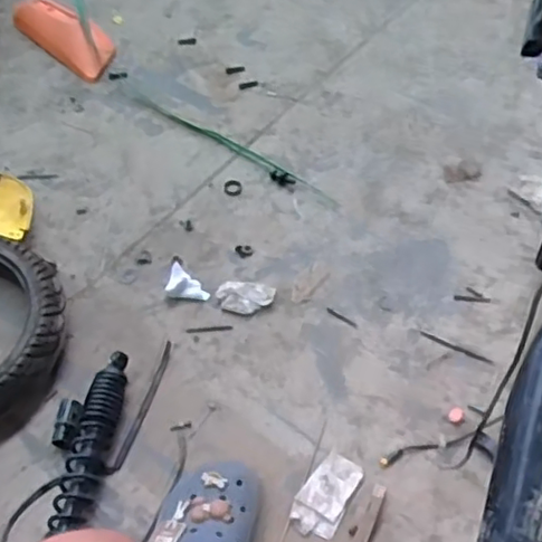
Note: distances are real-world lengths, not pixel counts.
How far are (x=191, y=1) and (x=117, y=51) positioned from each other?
0.754 ft

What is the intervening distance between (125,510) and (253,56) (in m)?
0.906

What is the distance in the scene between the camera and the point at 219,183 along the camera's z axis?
1.165 metres

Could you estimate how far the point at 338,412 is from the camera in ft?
2.918

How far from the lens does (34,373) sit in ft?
2.842

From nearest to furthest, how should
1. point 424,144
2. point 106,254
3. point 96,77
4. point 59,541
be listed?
1. point 59,541
2. point 106,254
3. point 424,144
4. point 96,77

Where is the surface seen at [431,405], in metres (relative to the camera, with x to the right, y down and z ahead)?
(0.199, 0.167, 0.895)

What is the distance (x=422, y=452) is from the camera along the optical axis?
0.854m

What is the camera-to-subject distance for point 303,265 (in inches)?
41.08

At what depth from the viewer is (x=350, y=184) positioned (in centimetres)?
115.1

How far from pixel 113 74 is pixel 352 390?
79.4 centimetres

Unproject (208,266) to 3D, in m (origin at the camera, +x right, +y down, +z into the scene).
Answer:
(-0.092, -0.006, 1.041)

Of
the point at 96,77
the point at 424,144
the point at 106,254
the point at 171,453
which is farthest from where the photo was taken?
the point at 96,77

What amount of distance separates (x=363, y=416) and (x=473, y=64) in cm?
74.9

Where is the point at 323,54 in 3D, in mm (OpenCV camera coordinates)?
(95, -400, 1370)

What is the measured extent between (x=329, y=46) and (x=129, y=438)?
86.6cm

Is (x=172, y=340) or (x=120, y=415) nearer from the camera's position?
(x=120, y=415)

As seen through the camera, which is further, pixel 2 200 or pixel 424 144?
pixel 424 144

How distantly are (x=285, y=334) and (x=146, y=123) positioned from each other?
0.517 metres

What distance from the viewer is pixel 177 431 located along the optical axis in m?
0.861

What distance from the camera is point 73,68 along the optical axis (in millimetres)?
1363

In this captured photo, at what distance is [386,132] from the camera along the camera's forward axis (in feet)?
4.049

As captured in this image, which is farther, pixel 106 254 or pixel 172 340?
pixel 106 254
